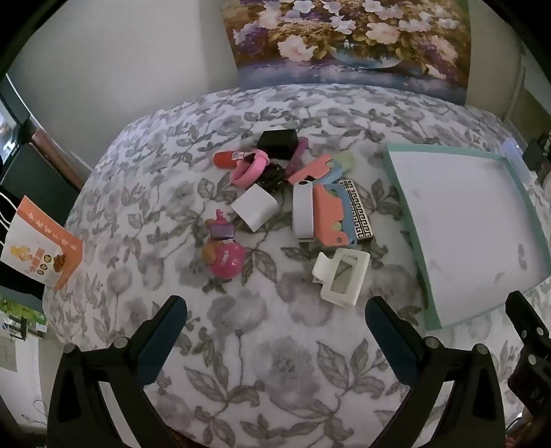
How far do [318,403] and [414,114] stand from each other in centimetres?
48.0

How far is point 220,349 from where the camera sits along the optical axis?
0.636 feet

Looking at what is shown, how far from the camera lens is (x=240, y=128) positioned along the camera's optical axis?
1.158 ft

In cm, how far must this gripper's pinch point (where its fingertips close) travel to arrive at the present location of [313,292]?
8.5

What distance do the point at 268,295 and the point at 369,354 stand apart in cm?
11.9

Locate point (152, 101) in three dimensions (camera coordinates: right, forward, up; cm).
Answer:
(-41.6, 52.2, 45.9)

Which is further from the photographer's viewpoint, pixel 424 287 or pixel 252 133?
pixel 252 133

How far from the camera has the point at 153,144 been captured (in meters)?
0.414

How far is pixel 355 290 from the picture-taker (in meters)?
0.168

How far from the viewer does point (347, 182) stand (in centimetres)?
23.6

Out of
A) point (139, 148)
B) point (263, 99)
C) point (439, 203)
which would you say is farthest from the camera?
point (139, 148)

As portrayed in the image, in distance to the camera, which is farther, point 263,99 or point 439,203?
point 263,99

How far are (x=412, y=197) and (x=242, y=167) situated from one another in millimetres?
232

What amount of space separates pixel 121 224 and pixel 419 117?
59.6cm

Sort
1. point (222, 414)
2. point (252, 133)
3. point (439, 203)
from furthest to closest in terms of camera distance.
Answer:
point (252, 133)
point (439, 203)
point (222, 414)

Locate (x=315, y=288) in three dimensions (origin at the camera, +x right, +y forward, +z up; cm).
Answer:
(4.1, 20.5, -5.2)

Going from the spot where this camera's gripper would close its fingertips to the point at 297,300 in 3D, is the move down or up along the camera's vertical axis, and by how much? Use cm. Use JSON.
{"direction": "down", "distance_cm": 2.9}

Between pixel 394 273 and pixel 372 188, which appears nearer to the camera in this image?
pixel 394 273

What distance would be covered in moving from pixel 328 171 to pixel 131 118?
78.0cm

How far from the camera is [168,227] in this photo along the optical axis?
11.00 inches

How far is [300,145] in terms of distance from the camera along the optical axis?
0.278 meters

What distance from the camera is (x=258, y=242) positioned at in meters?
0.241

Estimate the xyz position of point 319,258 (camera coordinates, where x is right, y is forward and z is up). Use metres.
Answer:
(0.040, 0.186, -0.019)

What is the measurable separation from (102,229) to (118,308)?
0.192 metres

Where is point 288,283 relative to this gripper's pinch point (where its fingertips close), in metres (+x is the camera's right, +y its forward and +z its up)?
(0.014, 0.082, -0.013)

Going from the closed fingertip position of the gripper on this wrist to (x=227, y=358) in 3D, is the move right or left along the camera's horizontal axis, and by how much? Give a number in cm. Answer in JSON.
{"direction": "left", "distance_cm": 4.8}

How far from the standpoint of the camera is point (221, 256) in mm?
195
